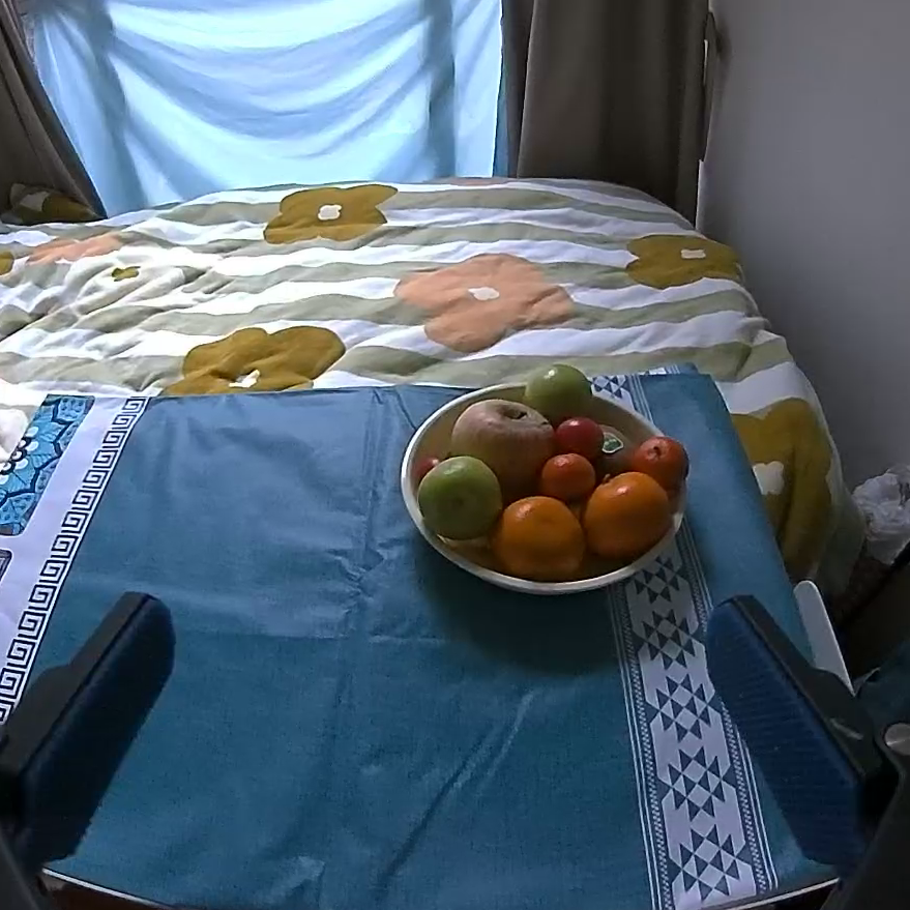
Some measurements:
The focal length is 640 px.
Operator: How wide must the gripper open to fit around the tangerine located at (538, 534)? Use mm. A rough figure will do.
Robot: Approximately 57 mm.
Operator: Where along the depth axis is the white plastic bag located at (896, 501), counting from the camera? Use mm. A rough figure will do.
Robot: Approximately 765 mm.
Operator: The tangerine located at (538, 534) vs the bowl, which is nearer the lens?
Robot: The tangerine.
